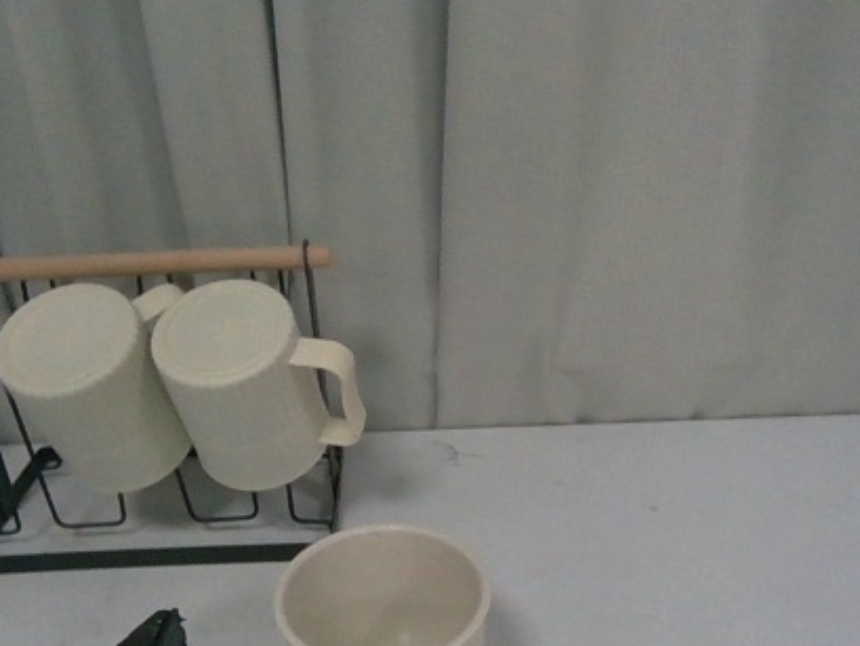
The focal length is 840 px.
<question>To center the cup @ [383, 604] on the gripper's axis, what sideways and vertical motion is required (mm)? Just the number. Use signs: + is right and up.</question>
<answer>(-29, -218)</answer>
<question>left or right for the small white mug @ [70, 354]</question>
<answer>left</answer>
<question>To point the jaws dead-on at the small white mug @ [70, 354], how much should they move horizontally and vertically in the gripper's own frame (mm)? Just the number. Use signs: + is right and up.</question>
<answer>(-180, -103)</answer>
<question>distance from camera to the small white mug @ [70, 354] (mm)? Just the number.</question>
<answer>405</answer>
